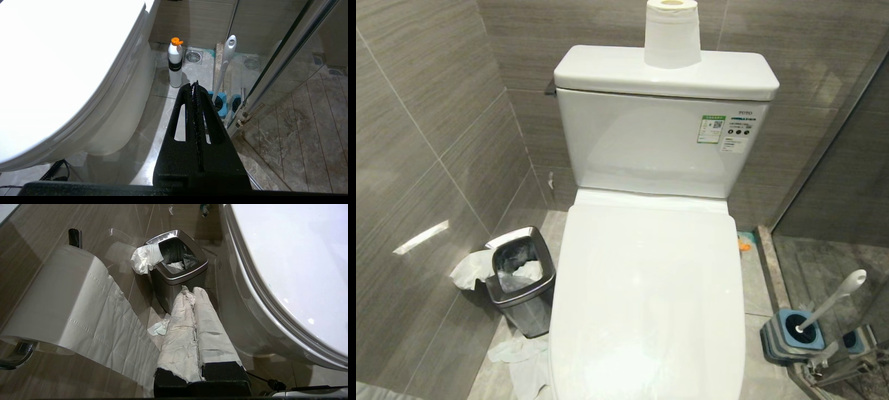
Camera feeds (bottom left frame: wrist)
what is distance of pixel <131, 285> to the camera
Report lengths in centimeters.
58.0 centimeters.
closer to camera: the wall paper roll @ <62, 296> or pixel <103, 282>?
The wall paper roll @ <62, 296>.
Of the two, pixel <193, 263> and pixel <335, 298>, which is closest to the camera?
Pixel <335, 298>.
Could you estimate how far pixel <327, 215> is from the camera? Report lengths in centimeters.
43.9 centimeters.
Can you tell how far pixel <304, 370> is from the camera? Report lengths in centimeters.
67.0 centimeters.
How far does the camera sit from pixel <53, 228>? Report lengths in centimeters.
24.1 centimeters.
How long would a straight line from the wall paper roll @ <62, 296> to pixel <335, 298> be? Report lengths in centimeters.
44.3 centimeters.
